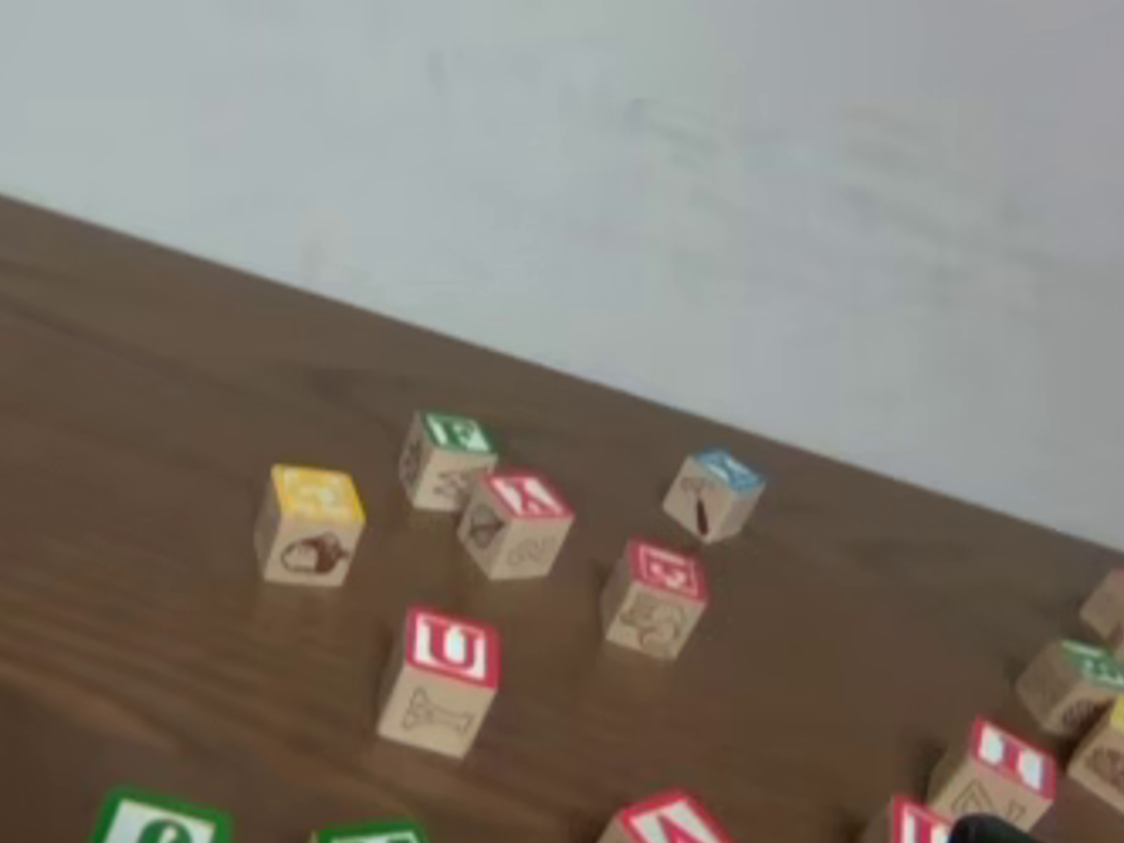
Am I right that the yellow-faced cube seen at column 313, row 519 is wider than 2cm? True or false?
True.
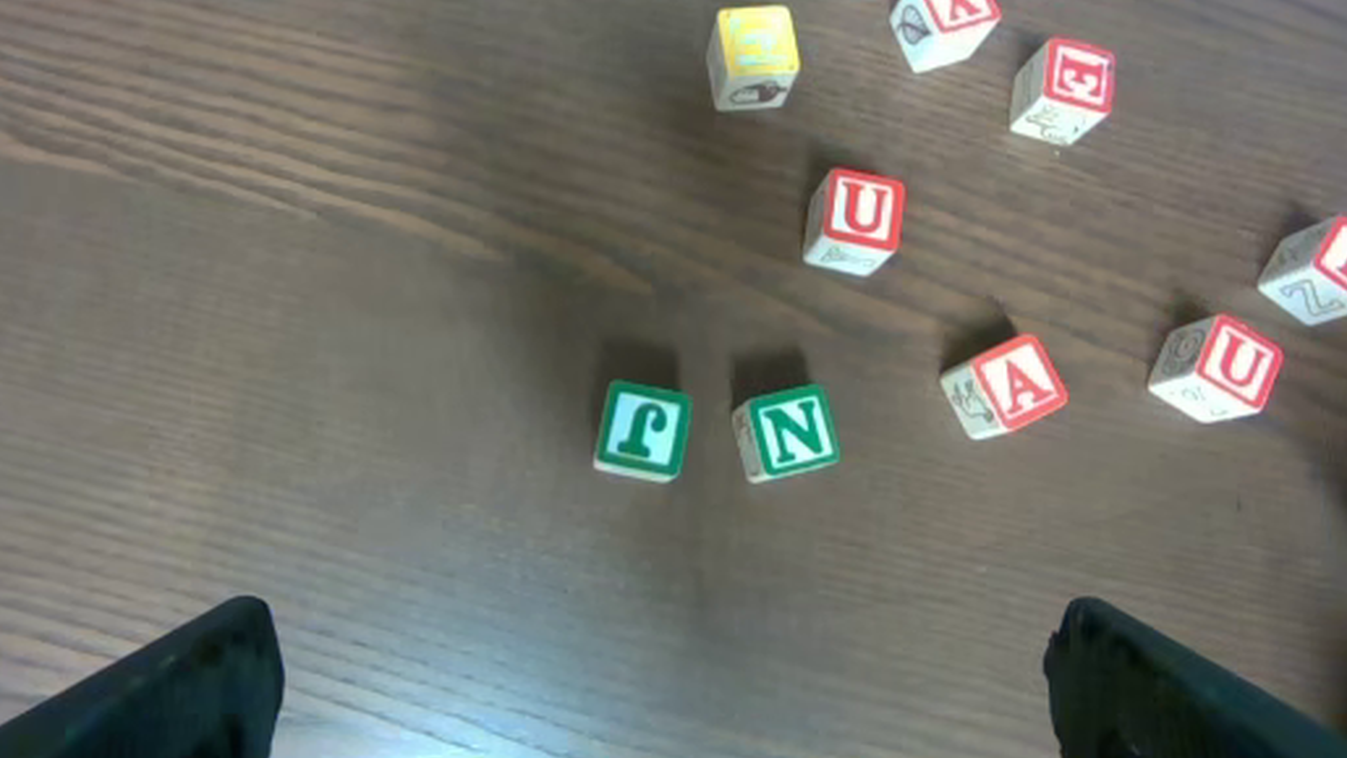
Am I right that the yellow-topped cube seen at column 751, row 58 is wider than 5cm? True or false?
False.
